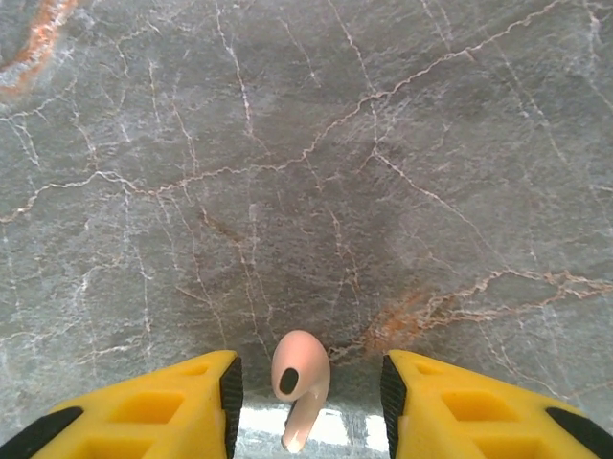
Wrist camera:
Distance from the surface at (x=420, y=268) to the surface at (x=153, y=419), in cm? A rough figure will do. Don't use digits.
seven centimetres
Camera distance of the surface at (x=306, y=165), in cm? A rough figure will do. Don't use digits.
nine centimetres
I need to know if the surface at (x=420, y=268) is closer than 20 centimetres to the camera.
yes
If I'm looking through this camera, how far away is the surface at (x=245, y=357), in cm? A rough figure will do. Don't use digits.
ten centimetres
Of the two, the surface at (x=184, y=246) and the surface at (x=153, y=419), which one is farther back?
the surface at (x=184, y=246)
how far the surface at (x=167, y=341) from the surface at (x=184, y=246)
Measure in cm. A rough figure will do. Don't use digits.
three centimetres
